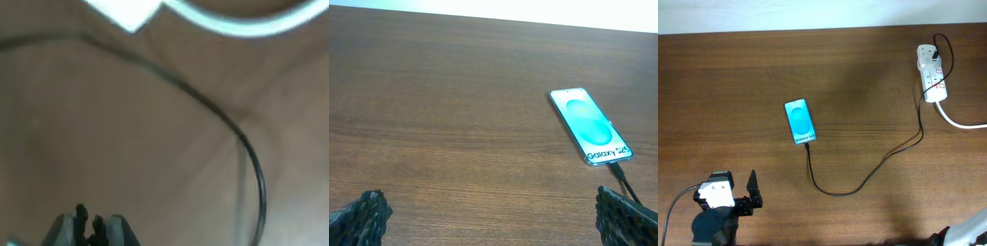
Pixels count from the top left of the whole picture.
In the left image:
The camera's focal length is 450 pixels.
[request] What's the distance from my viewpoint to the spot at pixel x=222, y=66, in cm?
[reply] about 33 cm
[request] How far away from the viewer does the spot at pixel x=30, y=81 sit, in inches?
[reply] about 17 in
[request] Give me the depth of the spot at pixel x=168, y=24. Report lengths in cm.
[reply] about 33 cm
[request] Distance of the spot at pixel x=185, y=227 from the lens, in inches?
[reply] about 17 in
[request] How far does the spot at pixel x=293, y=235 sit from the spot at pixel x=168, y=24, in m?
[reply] about 0.19 m
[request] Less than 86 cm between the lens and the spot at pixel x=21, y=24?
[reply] yes
